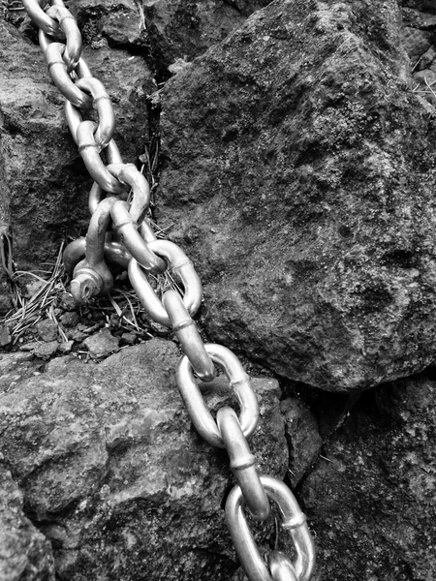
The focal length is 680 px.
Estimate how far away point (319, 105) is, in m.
0.495
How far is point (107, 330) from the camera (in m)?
0.527
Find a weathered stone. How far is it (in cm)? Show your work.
Location: (299, 438)
Opposite edges: (295, 397), (295, 487)
Span in the image = 487 − 397 = 90 px
Physical span ≈ 6.7 cm
Distance from the camera = focal length × physical span ÷ span in the image = 680 × 6.7 ÷ 90 = 50.6 cm
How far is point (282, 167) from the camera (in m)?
0.517
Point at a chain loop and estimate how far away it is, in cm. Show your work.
Location: (243, 464)
Opposite edges: (222, 408), (263, 520)
Span in the image = √((263 − 222)² + (520 − 408)²) = 119 px
Physical span ≈ 7.3 cm
Distance from the camera = focal length × physical span ÷ span in the image = 680 × 7.3 ÷ 119 = 41.7 cm
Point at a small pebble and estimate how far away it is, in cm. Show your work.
Location: (102, 344)
Opposite edges: (86, 346), (118, 341)
Span in the image = √((118 − 86)² + (346 − 341)²) = 32 px
Physical span ≈ 2.5 cm
Distance from the camera = focal length × physical span ÷ span in the image = 680 × 2.5 ÷ 32 = 53.1 cm
